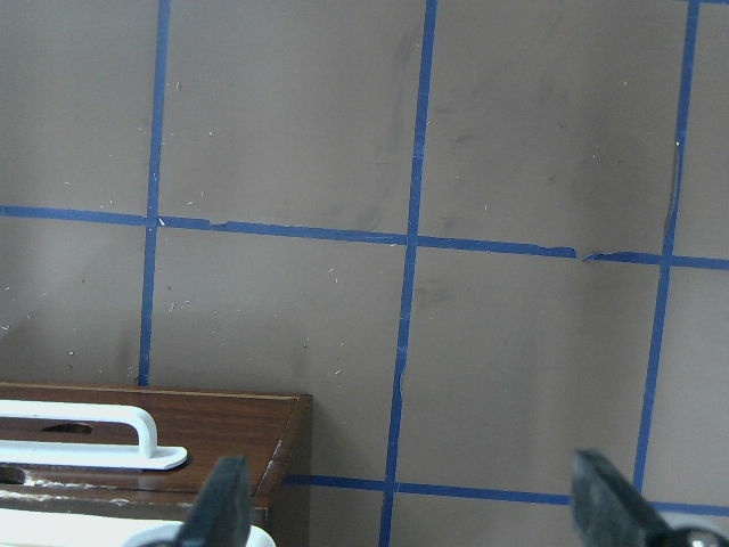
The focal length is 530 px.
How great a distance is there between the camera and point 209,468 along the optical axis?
1.264ft

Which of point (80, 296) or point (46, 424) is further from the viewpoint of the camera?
point (80, 296)

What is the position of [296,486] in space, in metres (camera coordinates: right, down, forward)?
(-0.067, 0.205, 0.516)

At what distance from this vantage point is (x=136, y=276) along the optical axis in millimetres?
501

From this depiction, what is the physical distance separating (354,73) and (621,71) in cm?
24.4

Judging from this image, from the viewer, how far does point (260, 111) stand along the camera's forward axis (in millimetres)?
488

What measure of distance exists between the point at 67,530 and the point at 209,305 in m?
0.224

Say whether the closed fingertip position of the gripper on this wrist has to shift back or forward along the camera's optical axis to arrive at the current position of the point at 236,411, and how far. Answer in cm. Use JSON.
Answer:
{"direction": "forward", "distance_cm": 31.0}

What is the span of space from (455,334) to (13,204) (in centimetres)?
43.5

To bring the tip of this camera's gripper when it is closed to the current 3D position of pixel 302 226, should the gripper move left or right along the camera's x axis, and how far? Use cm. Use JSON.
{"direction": "left", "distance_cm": 7.2}

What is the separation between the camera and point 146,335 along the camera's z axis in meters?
0.506

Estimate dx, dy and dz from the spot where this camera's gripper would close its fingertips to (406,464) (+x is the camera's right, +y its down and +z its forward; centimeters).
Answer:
(2.7, 12.5, 35.3)

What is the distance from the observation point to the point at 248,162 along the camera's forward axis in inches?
19.38

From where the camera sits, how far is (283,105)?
48.8 centimetres

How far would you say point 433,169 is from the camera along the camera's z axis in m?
0.491

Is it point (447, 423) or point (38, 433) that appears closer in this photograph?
point (38, 433)

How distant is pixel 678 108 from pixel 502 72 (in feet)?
0.542

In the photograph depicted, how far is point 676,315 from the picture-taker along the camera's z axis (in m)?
0.500

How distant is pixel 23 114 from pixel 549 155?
19.32 inches

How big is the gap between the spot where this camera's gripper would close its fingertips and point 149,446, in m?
0.284

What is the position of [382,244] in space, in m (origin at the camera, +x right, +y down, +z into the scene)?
(0.015, -0.029, 0.497)

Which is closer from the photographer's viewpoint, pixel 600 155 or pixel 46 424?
pixel 46 424

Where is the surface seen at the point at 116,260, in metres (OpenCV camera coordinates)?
(-0.236, -0.014, 0.500)

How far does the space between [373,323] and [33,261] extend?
32.8 cm

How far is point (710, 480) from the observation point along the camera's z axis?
1.680ft
